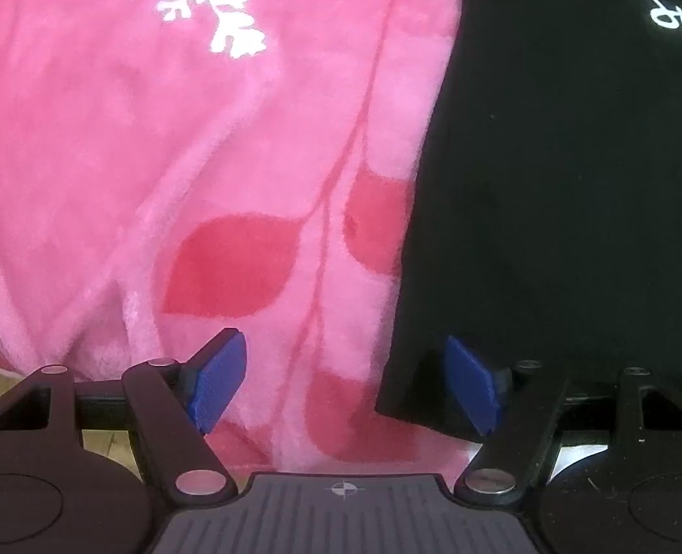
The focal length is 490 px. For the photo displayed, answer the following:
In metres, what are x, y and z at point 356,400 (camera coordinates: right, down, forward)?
(0.006, 0.046, 0.177)

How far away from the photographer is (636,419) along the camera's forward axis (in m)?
0.07

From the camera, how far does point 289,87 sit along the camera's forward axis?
8.37 inches

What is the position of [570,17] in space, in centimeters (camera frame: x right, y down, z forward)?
(15.2, -16.5, 26.0)

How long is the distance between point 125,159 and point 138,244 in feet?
0.13

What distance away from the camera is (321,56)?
0.723ft

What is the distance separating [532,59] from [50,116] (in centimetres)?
25.6

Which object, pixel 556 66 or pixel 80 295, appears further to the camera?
pixel 556 66

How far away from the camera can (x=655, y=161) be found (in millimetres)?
233

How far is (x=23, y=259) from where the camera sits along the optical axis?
0.573ft

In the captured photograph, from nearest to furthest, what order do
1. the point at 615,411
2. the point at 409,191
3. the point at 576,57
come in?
the point at 615,411 → the point at 409,191 → the point at 576,57

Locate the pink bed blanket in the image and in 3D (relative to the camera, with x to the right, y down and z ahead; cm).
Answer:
[149, 136], at (-8.4, -6.0, 19.6)

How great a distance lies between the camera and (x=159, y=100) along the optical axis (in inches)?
7.92

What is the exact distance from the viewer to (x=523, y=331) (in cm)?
19.1

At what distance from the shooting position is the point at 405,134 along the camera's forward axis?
213 millimetres

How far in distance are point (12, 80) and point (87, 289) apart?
0.13m

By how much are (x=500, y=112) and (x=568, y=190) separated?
0.05 m

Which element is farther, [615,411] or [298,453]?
[298,453]
